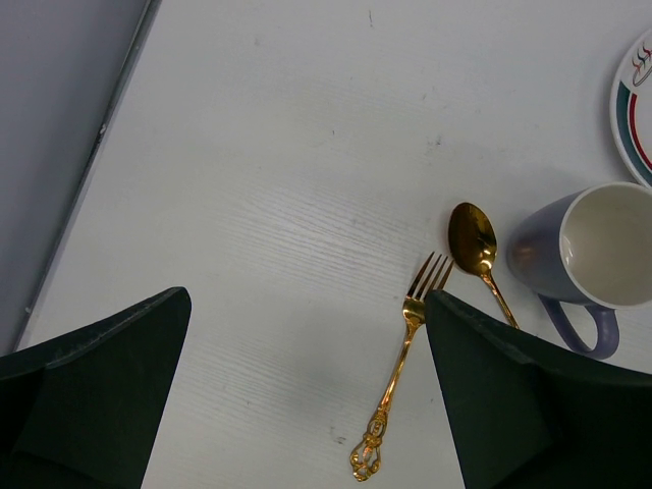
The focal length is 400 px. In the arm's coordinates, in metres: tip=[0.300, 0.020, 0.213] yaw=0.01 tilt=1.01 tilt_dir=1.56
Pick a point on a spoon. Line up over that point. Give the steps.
Spoon: pixel (476, 245)
Spot straight below the gripper: (310, 298)
Error right in the picture ≈ 0.137 m
Error up in the picture ≈ 0.045 m
Picture right, in the arm's axes = (cos(yaw), sin(yaw)) = (cos(0.01), sin(0.01)) = (1.000, 0.010)
Picture up, in the arm's axes = (-sin(yaw), cos(yaw)) = (-0.010, 1.000)
Move = error right × picture right + error up × picture up = 0.137 × (1.000, 0.010) + 0.045 × (-0.010, 1.000) = (0.137, 0.046) m
Goal = tip + move = (0.300, 0.020) + (0.137, 0.046) = (0.437, 0.066) m
Distance to move = √(0.137² + 0.046²) = 0.145 m
Lined up to begin with (within 0.02 m)? 0.145 ≥ 0.02, so no
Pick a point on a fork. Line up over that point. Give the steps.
Fork: pixel (402, 365)
Spot straight below the gripper: (310, 298)
Error right in the picture ≈ 0.080 m
Error up in the picture ≈ -0.056 m
Picture right, in the arm's axes = (cos(yaw), sin(yaw)) = (cos(0.01), sin(0.01)) = (1.000, 0.010)
Picture up, in the arm's axes = (-sin(yaw), cos(yaw)) = (-0.010, 1.000)
Move = error right × picture right + error up × picture up = 0.080 × (1.000, 0.010) + (-0.056) × (-0.010, 1.000) = (0.081, -0.055) m
Goal = tip + move = (0.300, 0.020) + (0.081, -0.055) = (0.381, -0.035) m
Distance to move = √(0.081² + (-0.055)²) = 0.098 m
Lined up to begin with (within 0.02 m)? 0.098 ≥ 0.02, so no
